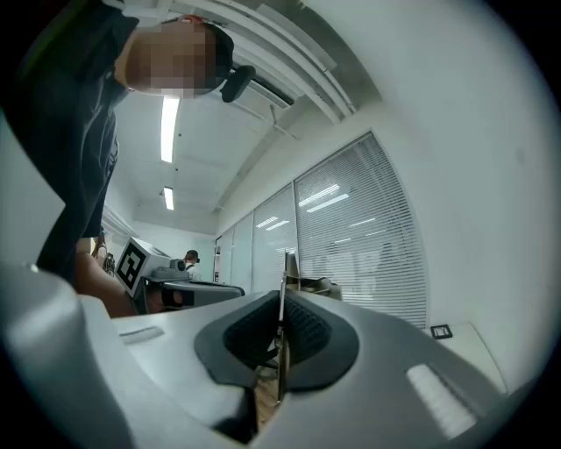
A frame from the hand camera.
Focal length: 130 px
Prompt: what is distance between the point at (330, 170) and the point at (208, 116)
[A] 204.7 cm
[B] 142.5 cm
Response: [A]

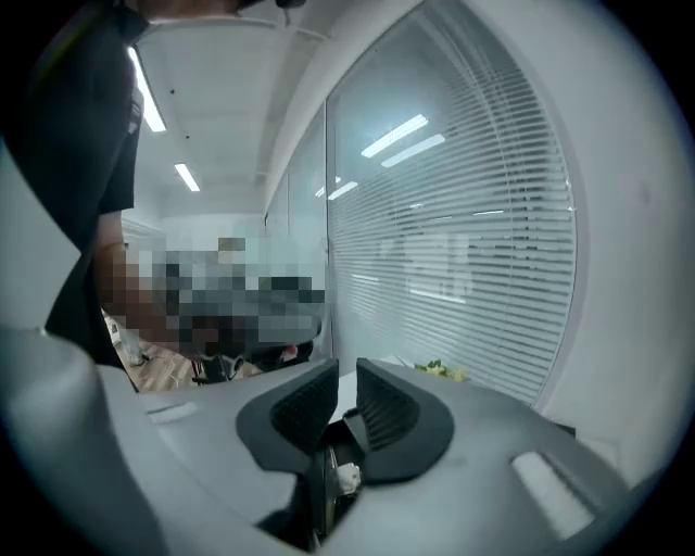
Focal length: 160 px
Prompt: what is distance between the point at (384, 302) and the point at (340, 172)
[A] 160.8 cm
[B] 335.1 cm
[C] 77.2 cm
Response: [C]

